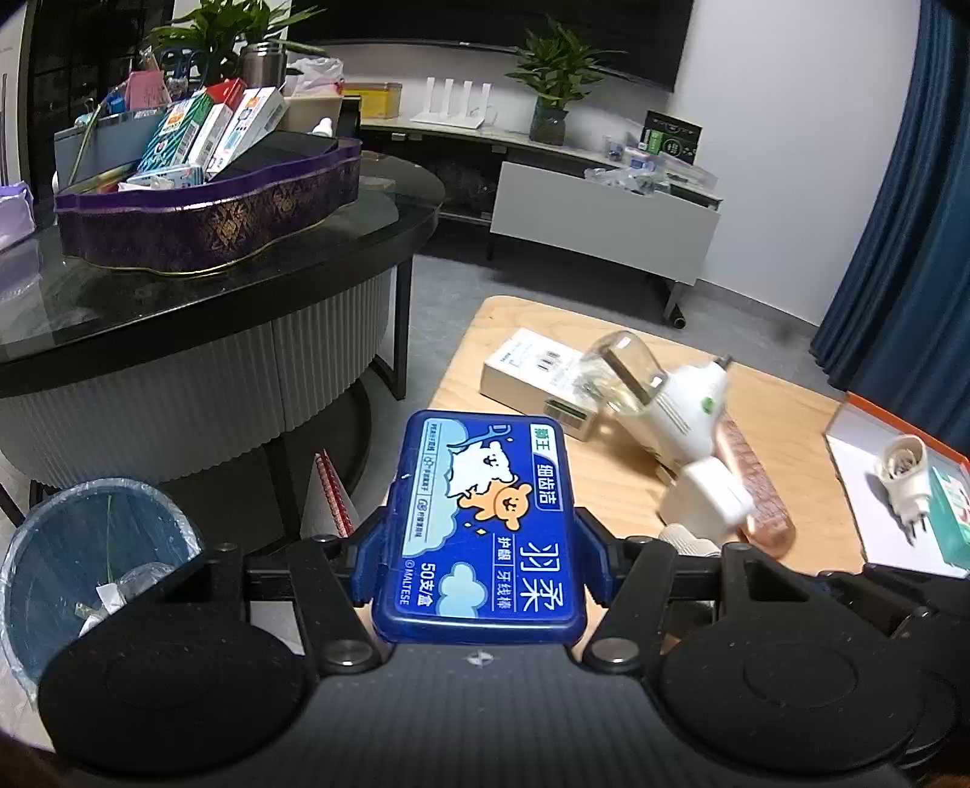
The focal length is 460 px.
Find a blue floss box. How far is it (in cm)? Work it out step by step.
Position in the image: (479, 526)
Endpoints: (385, 526), (573, 528)
Size in the image = sqrt((573 - 385)^2 + (528 - 526)^2) = 188 px
Physical size ≈ 5.5 cm
Depth = focal length * physical size / size in the image = 460 * 5.5 / 188 = 13.5 cm
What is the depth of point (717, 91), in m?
1.11
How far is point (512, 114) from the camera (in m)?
1.31
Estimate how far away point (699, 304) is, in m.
1.55
